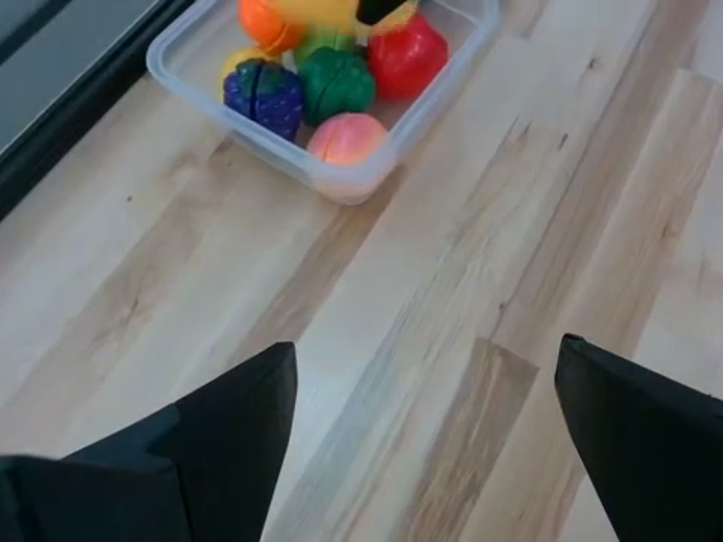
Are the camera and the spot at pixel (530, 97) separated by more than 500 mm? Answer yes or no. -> no
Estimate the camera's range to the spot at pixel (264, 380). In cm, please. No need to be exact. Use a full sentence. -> The range from the camera to the spot at pixel (264, 380) is 9 cm.
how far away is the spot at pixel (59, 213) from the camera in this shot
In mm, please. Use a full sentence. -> Along the camera's viewing axis, the spot at pixel (59, 213) is 341 mm out.
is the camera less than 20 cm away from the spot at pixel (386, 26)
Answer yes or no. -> no
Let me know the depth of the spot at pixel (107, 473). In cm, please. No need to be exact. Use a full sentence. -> The estimated depth of the spot at pixel (107, 473) from the camera is 5 cm.
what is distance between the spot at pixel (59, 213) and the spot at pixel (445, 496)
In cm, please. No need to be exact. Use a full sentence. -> The Euclidean distance from the spot at pixel (59, 213) to the spot at pixel (445, 496) measures 31 cm.
